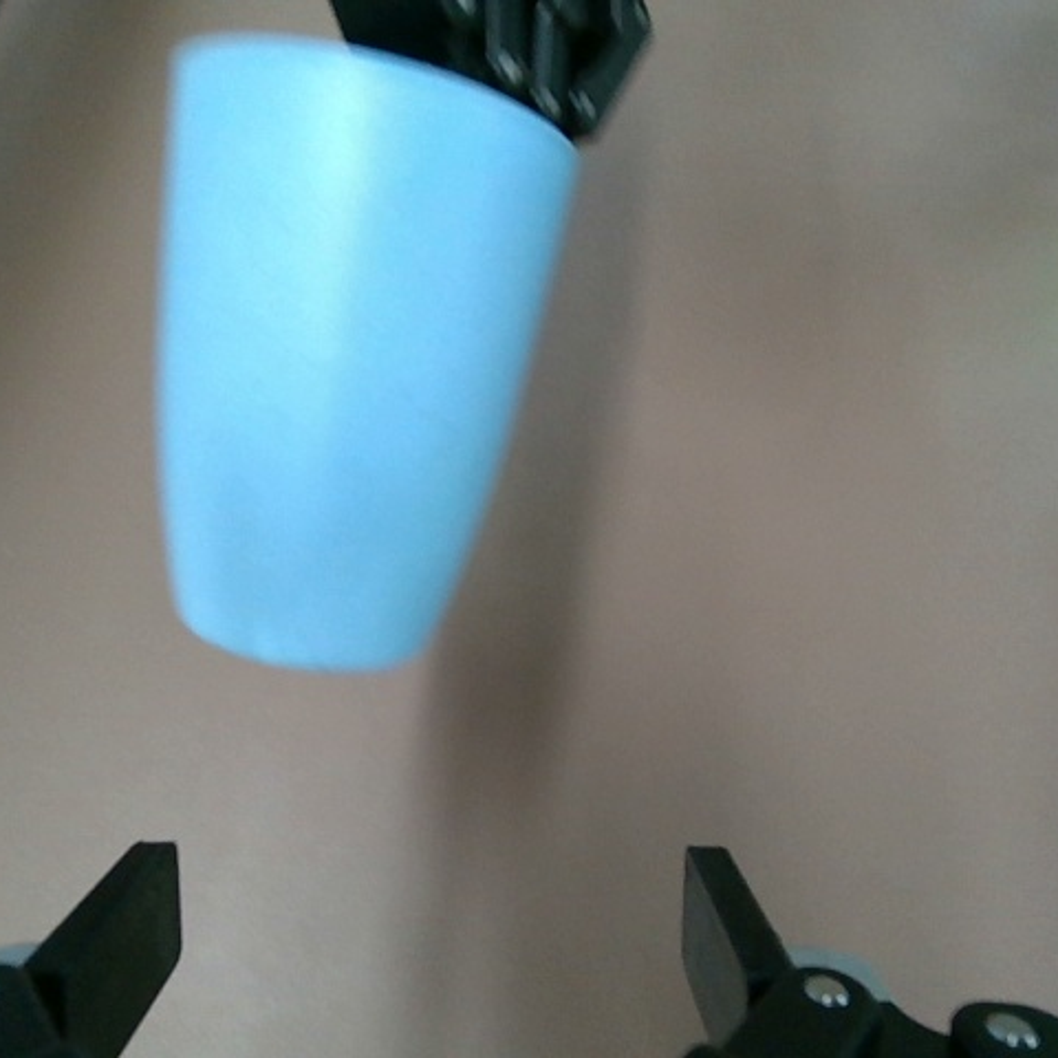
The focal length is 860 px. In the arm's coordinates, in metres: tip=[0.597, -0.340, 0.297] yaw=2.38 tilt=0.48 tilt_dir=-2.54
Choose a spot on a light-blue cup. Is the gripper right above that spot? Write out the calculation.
Light-blue cup: at (366, 208)
Where the gripper would land: (413, 872)
Error right in the picture ~ -0.016 m
Error up in the picture ~ 0.114 m
Picture right, in the arm's axes = (cos(yaw), sin(yaw)) = (cos(2.38), sin(2.38)) = (-0.724, 0.690)
Picture up, in the arm's axes = (-sin(yaw), cos(yaw)) = (-0.690, -0.724)
Move = error right * picture right + error up * picture up = -0.016 * (-0.724, 0.690) + 0.114 * (-0.690, -0.724) = (-0.067, -0.094) m
Target = tip + move = (0.597, -0.340) + (-0.067, -0.094) = (0.530, -0.434) m
Distance to move = sqrt((-0.067)**2 + (-0.094)**2) = 0.115 m
Lined up (within 0.02 m)? 0.115 >= 0.02, so no
